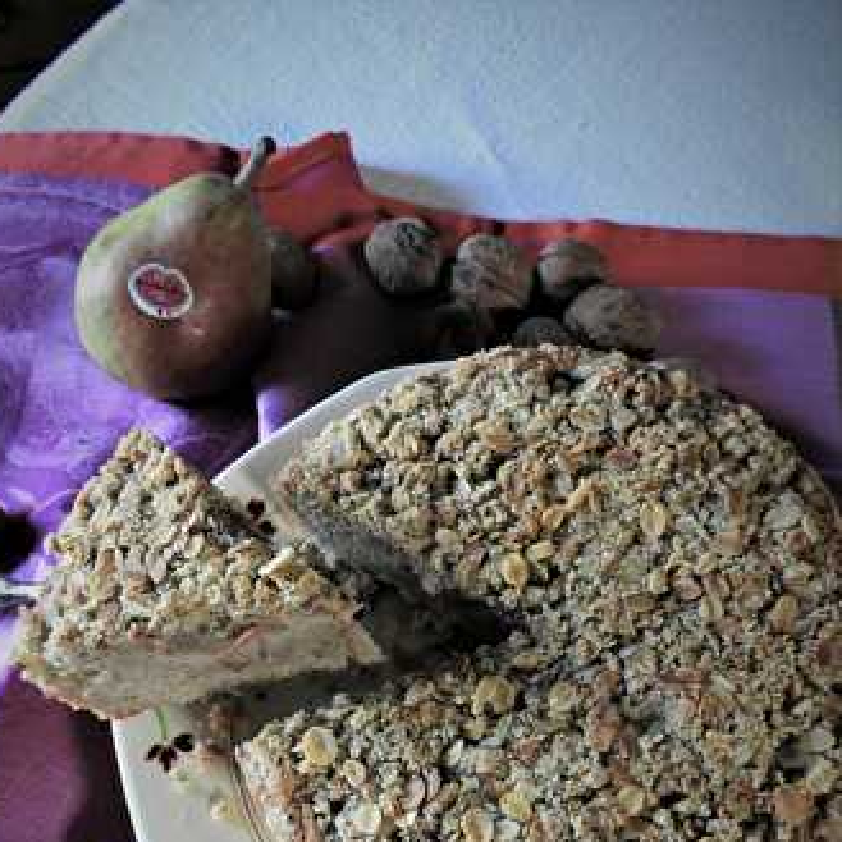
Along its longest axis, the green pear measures ten centimetres.
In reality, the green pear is seven centimetres wide.
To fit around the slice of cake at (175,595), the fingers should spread eight centimetres.
